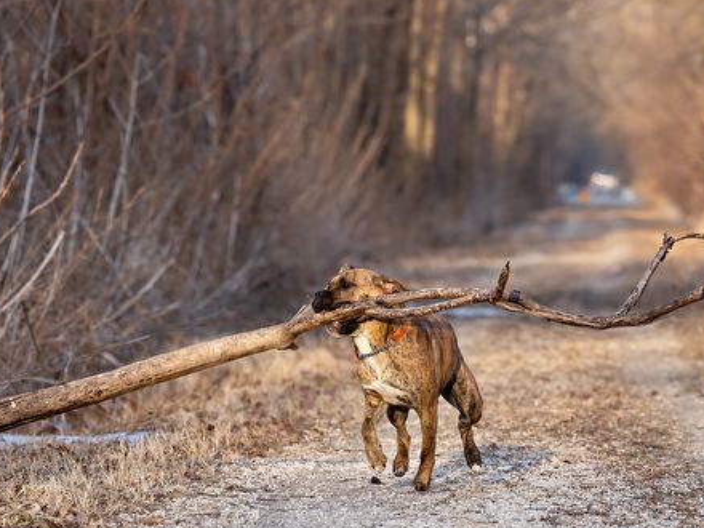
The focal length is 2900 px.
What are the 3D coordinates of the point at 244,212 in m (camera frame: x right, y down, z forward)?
(-1.34, -0.65, 36.02)

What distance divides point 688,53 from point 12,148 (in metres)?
35.0

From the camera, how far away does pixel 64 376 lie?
21412 mm

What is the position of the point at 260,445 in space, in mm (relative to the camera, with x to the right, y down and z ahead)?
(-589, 1163, 18567)

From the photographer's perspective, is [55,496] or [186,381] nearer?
[55,496]

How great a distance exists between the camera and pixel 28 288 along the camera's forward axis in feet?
66.8

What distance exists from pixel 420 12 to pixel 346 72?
13.9 ft

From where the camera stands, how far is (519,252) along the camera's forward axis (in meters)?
65.1

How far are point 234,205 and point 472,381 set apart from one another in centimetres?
1859

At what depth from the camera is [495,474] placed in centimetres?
1638

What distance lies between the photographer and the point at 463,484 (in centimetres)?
1575

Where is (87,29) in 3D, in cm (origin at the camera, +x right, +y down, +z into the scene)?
(-262, -232, 2875)

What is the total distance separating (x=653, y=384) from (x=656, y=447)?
647cm

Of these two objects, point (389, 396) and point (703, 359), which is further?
point (703, 359)

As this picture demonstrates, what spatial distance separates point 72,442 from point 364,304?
4623 mm

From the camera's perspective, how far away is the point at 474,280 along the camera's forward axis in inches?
1879

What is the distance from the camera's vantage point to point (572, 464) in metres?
17.2

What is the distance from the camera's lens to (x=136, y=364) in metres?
14.9

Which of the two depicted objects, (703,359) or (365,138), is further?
(365,138)

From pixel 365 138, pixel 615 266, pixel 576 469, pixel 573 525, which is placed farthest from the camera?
pixel 365 138

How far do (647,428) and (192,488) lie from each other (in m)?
5.46

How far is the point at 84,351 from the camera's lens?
77.6 feet

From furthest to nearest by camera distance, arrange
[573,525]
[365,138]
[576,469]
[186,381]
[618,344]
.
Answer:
[365,138], [618,344], [186,381], [576,469], [573,525]
